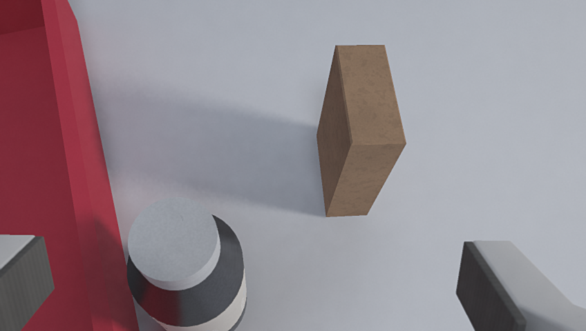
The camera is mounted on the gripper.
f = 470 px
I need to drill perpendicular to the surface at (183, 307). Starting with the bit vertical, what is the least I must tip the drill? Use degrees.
64°
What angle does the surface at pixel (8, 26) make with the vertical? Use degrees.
0°
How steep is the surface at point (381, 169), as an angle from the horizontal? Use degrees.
90°
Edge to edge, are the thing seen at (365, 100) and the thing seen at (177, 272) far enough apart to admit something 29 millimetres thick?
yes
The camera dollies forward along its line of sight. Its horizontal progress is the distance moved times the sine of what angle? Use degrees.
28°
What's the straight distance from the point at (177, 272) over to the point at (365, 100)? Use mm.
112 millimetres
